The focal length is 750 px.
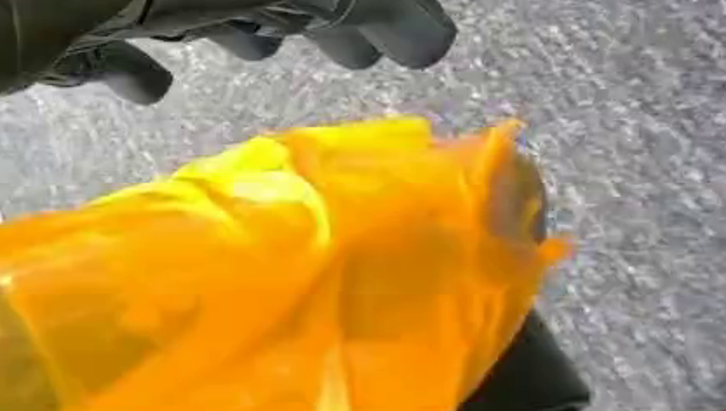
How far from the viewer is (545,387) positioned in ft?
0.29

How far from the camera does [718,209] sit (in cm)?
53.8

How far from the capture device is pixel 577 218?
0.59 metres

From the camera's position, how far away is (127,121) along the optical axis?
3.122 feet

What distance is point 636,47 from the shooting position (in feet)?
1.89

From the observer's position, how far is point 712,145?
0.54m

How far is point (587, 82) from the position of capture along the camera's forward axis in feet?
1.96

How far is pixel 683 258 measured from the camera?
54.8 centimetres

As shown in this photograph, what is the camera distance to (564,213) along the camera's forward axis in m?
0.60
